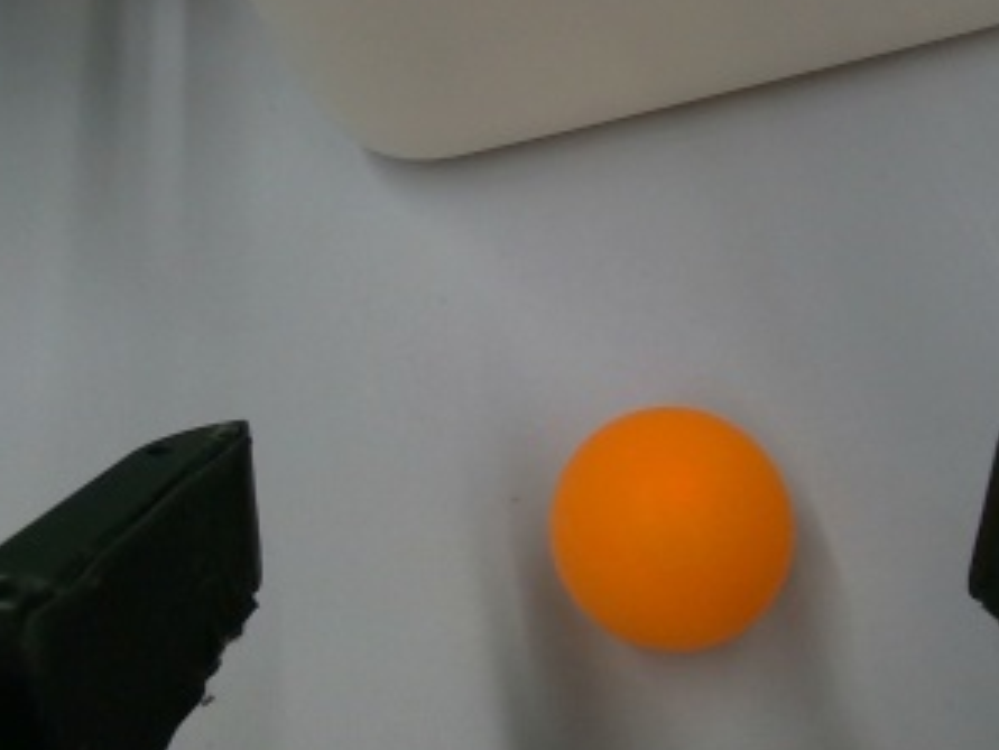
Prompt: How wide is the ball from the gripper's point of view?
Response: 38 mm

